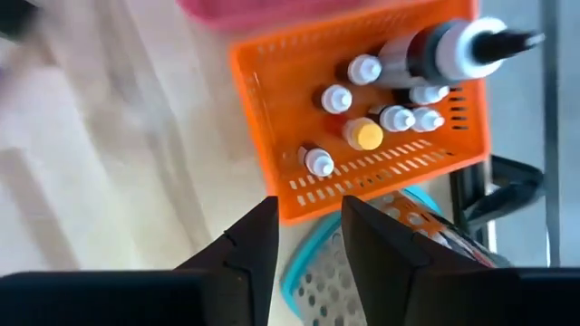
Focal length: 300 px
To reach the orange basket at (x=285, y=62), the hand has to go left.
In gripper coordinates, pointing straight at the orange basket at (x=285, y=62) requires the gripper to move up.
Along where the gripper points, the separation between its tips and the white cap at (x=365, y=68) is 100 millimeters.
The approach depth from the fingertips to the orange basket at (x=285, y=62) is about 132 millimeters.
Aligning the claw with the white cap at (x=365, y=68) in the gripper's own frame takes 38 millimeters right and 46 millimeters up.
